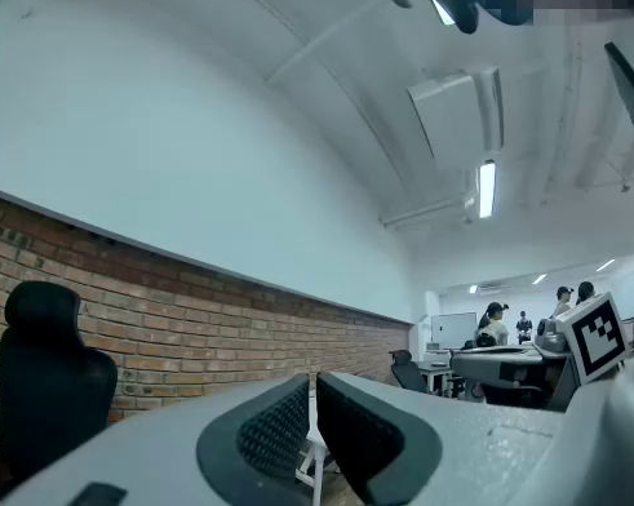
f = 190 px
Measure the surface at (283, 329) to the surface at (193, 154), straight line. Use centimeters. 114 centimeters
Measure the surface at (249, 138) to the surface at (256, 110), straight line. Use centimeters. 33 centimeters
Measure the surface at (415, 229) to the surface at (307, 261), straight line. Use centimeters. 301 centimeters
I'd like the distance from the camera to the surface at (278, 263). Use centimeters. 112 centimeters
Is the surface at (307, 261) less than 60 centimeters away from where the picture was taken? no
